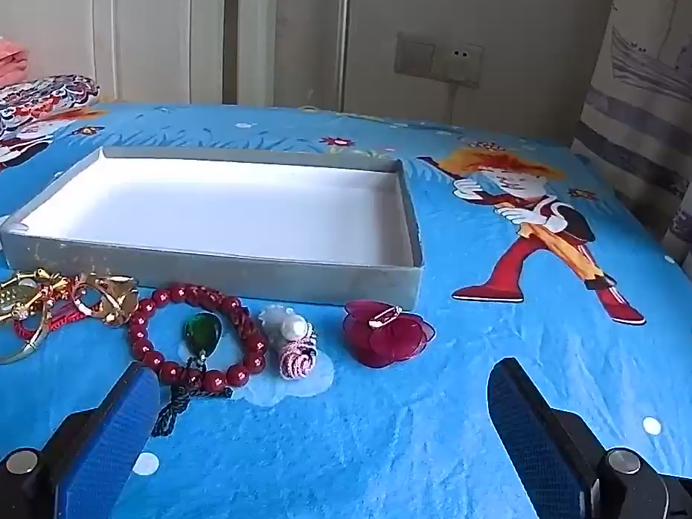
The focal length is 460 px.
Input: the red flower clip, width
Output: It measures about 46 mm.
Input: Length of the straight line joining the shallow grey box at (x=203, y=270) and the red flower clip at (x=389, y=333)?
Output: I get 117 mm.
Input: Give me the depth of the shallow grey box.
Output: Approximately 270 mm.
